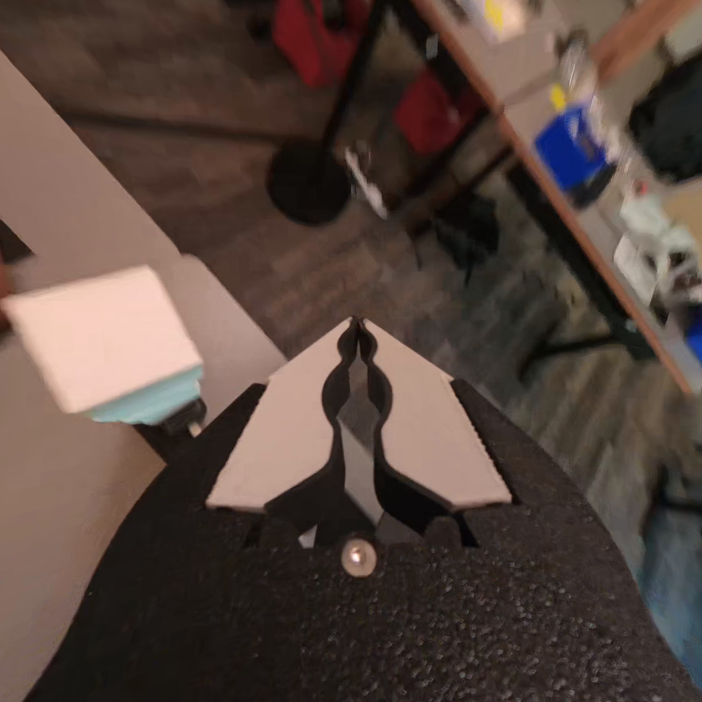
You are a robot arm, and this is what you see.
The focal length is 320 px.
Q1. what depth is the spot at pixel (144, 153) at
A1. 1.240 meters.

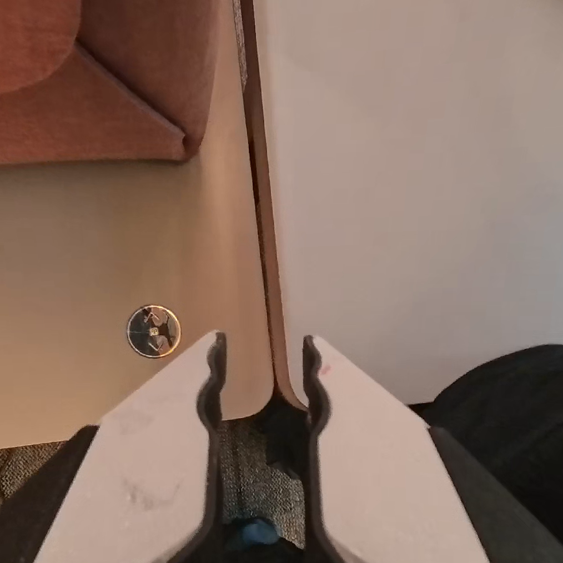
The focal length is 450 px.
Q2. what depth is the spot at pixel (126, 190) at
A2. 0.308 meters.

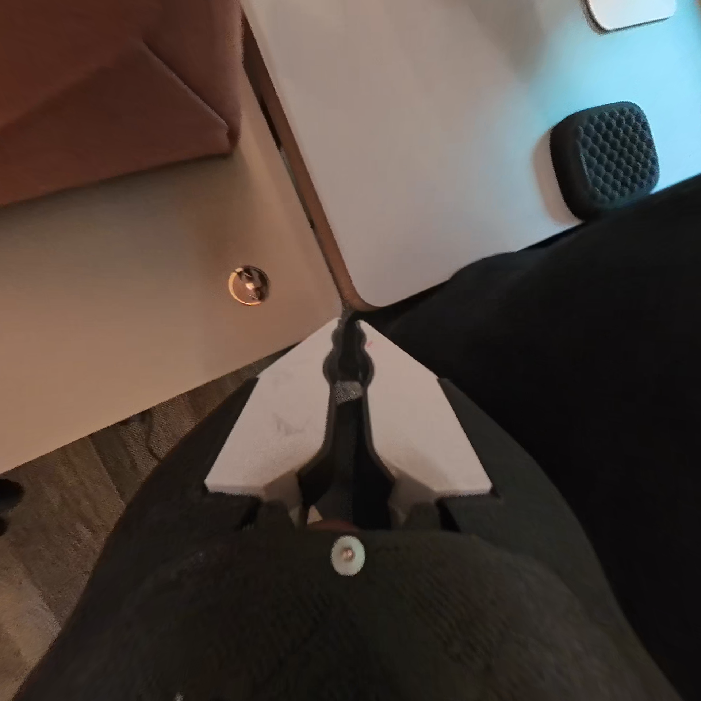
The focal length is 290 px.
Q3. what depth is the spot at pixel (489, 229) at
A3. 0.315 meters.

